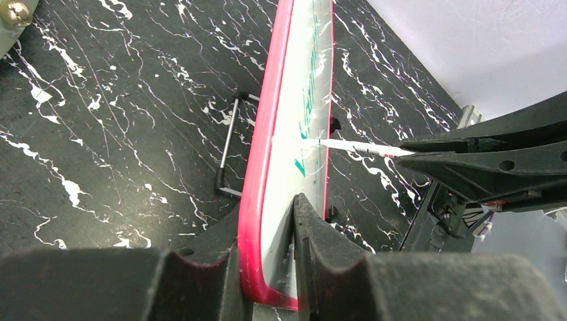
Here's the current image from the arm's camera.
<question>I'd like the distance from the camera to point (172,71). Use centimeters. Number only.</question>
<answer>37.2</answer>
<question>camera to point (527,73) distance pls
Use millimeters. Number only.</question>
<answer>607</answer>
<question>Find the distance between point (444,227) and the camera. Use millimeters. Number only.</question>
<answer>502</answer>
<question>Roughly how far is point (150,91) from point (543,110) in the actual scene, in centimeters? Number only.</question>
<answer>37.4</answer>
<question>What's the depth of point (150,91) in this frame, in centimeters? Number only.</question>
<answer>34.8</answer>
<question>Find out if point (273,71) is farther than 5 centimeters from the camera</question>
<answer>yep</answer>
